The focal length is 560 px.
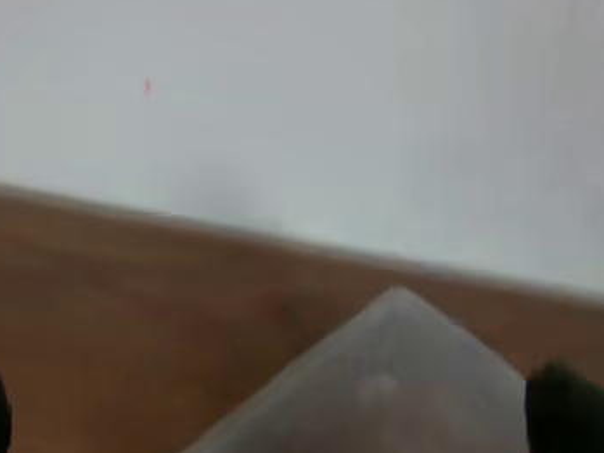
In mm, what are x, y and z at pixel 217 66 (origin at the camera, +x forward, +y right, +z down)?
(515, -79, -150)

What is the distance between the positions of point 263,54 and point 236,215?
0.207m

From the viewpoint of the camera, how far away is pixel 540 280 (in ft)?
2.122

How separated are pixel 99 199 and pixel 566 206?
51.5 centimetres

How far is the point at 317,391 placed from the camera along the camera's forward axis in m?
0.540

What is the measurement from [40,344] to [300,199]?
29.7 cm

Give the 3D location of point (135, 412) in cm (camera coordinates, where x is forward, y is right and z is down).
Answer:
(50.8, -14.9, 16.6)

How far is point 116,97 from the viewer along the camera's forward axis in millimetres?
556

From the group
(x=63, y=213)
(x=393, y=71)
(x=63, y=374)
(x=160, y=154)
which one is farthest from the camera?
(x=63, y=213)

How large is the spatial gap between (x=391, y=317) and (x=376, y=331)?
1.8cm

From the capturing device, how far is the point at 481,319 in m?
0.620

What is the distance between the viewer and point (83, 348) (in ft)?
1.790

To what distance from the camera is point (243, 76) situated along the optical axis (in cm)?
51.8

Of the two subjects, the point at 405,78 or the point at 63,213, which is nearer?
the point at 405,78

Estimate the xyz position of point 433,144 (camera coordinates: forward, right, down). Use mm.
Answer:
(537, 125, -79)

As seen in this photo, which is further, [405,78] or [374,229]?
[374,229]

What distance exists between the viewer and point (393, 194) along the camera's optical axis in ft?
1.926

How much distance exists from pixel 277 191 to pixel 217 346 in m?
0.174

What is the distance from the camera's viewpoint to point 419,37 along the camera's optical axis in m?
0.468

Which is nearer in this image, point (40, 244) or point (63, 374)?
point (63, 374)

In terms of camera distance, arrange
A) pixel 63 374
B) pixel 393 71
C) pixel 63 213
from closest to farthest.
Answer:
1. pixel 393 71
2. pixel 63 374
3. pixel 63 213

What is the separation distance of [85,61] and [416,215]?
14.58 inches

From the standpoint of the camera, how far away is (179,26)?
0.494 m
